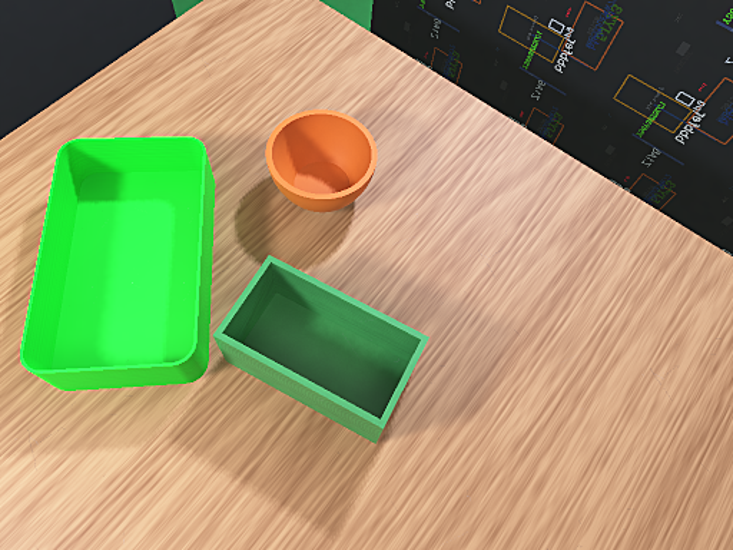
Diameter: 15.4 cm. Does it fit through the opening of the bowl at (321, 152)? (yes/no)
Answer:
no
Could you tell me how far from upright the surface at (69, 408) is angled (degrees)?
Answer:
90
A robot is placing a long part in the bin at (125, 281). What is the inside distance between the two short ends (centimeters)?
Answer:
17.3
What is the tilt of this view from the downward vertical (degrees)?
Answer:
26
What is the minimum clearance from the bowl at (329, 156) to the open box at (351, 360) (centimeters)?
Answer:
5.6
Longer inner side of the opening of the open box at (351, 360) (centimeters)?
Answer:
10.9
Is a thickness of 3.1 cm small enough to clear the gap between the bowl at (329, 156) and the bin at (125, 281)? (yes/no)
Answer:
yes
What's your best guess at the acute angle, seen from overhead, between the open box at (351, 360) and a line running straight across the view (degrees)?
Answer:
28
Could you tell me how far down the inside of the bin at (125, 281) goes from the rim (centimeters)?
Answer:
4.0
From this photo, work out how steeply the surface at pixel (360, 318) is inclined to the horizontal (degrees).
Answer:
90
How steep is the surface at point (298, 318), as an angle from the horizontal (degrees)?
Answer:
0
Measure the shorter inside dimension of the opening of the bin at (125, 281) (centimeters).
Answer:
10.1
